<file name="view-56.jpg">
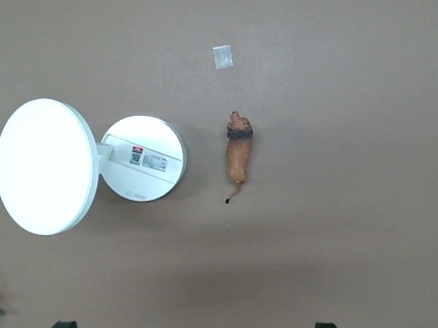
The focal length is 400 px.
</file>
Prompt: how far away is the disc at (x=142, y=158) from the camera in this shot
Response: About 55.3 centimetres

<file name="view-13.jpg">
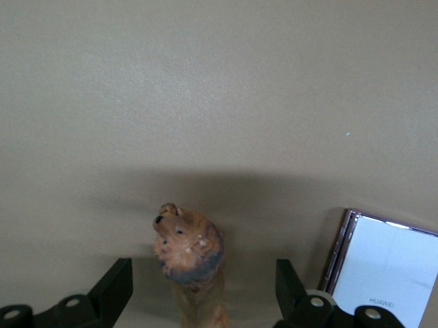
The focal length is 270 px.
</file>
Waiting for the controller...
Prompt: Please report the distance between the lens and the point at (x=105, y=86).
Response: About 17.5 centimetres

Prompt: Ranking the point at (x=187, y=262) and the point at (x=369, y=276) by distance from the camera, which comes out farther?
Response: The point at (x=369, y=276)

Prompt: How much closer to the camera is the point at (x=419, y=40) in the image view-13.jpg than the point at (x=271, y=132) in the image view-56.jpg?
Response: 38.6 centimetres

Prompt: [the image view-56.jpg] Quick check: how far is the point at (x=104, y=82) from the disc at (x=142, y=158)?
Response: About 12.6 centimetres

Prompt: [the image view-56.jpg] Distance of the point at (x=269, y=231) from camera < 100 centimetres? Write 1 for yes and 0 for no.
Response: 1

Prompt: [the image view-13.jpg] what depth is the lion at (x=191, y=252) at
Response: About 12.1 centimetres

